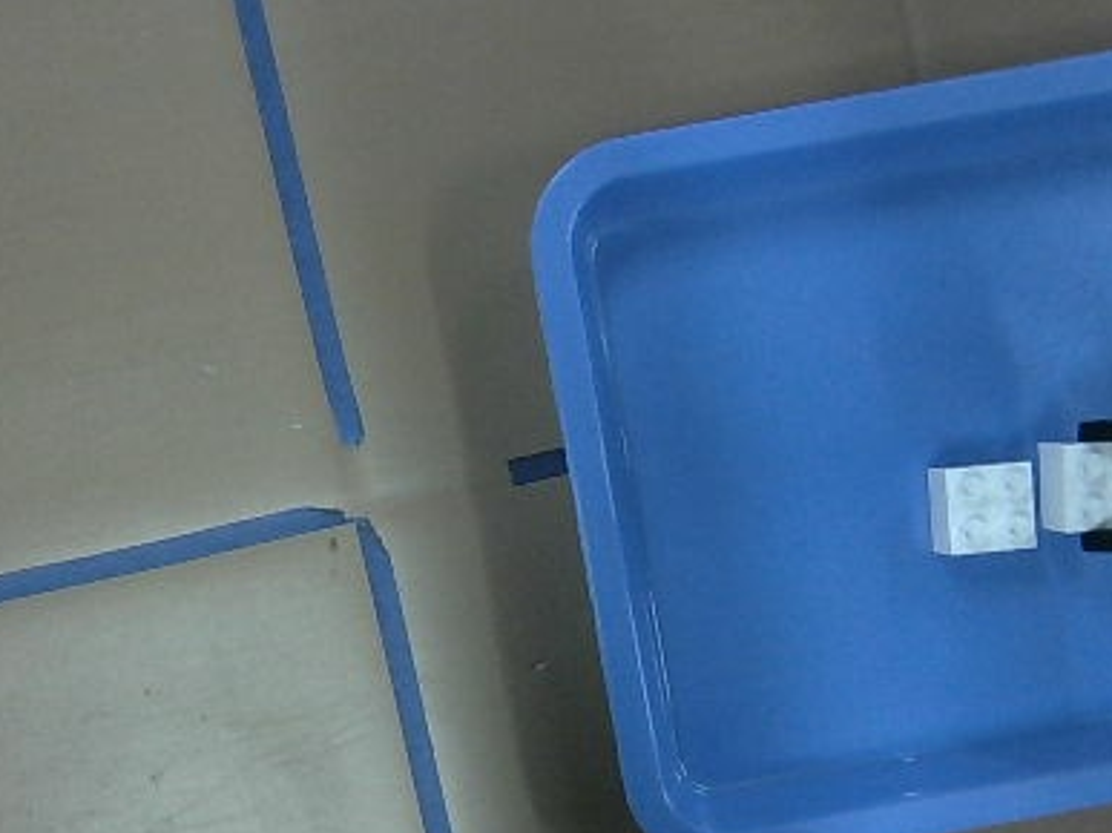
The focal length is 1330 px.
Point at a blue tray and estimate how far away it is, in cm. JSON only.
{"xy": [808, 303], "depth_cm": 50.0}
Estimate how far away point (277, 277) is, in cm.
49.7
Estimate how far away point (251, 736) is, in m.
0.51
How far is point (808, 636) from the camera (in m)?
0.51
